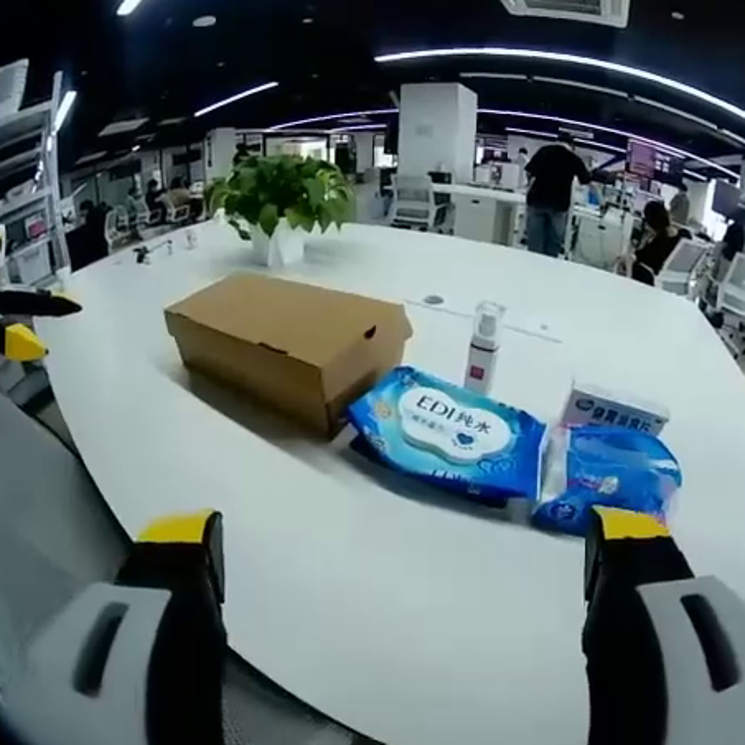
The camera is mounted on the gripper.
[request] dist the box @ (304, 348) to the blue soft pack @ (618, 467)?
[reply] roughly 29.8 cm
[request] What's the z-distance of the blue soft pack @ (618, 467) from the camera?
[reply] Close to 23.8 cm.
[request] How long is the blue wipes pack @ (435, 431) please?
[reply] Estimated 17.6 cm.
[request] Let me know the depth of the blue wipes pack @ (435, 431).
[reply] Roughly 30.6 cm from the viewpoint.
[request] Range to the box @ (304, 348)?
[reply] 31.3 cm or so.
